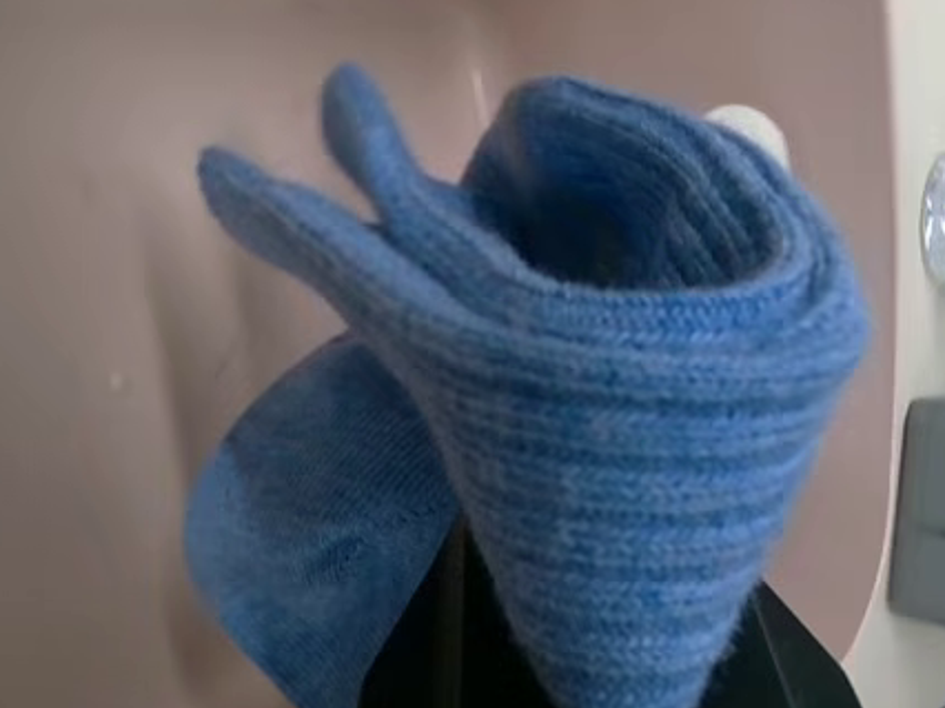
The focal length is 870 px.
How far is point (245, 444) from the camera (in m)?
0.125
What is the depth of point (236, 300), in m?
0.177
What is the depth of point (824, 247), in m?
0.061
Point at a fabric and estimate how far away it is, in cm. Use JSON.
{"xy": [620, 325], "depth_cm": 5.2}
